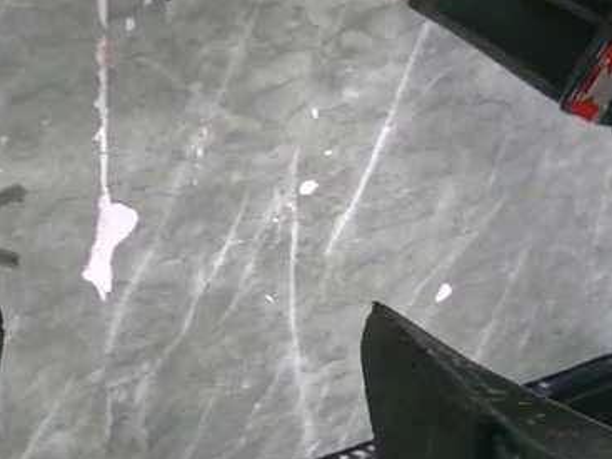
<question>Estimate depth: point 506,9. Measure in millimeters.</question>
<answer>242 millimeters</answer>
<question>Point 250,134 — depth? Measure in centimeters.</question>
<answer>25.7 centimeters</answer>
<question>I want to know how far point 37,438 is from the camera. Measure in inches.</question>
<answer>9.6 inches</answer>
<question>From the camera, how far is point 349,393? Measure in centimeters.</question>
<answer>33.7 centimeters</answer>
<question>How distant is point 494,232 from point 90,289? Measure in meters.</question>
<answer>0.206 meters</answer>
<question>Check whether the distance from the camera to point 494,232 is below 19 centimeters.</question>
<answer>no</answer>
